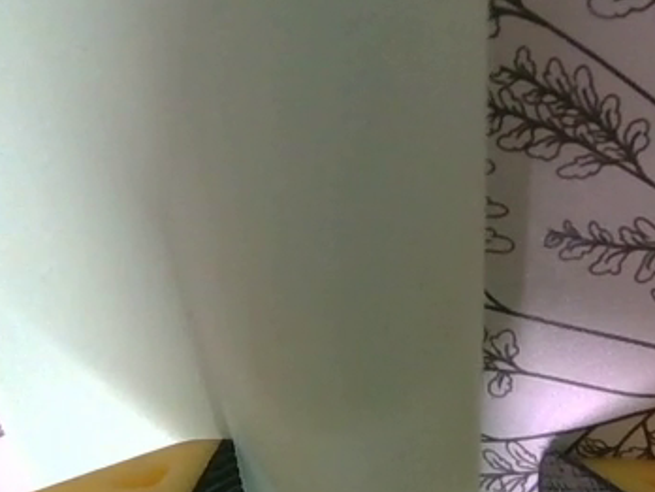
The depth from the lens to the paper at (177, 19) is 2.9 inches.
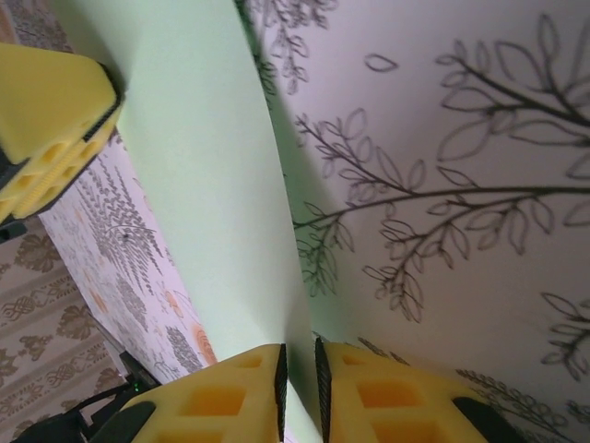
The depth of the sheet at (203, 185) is 4.5 inches.
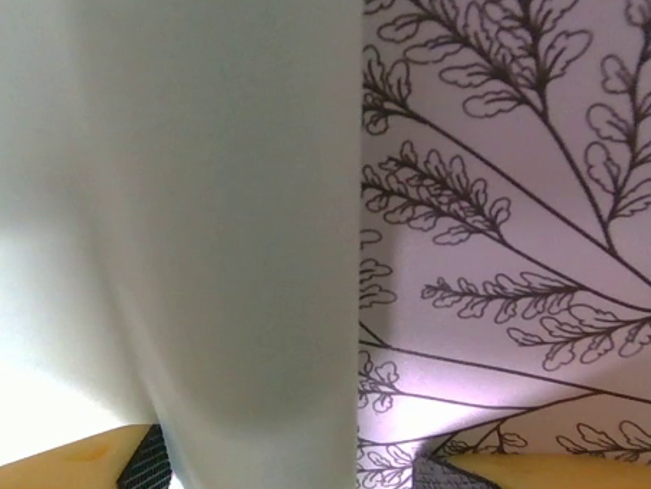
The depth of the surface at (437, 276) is 2.7 inches.
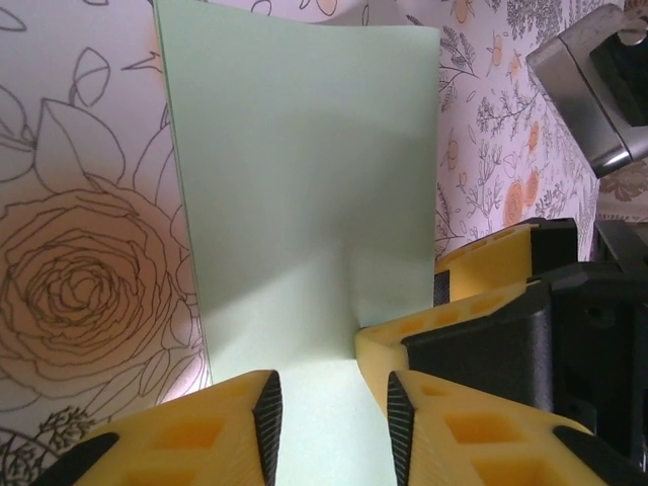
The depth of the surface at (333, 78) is 4.6 inches.
